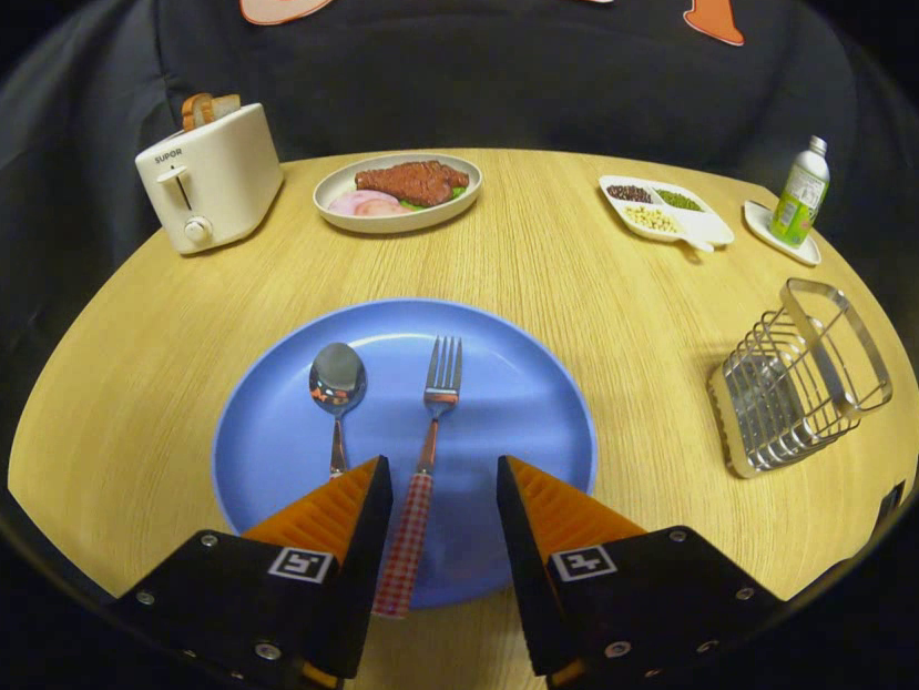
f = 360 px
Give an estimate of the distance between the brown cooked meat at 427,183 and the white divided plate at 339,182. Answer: Somewhere around 133 millimetres.
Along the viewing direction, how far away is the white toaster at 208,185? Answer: 316 millimetres from the camera.
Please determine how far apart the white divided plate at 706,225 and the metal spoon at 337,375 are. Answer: They're about 429 millimetres apart.
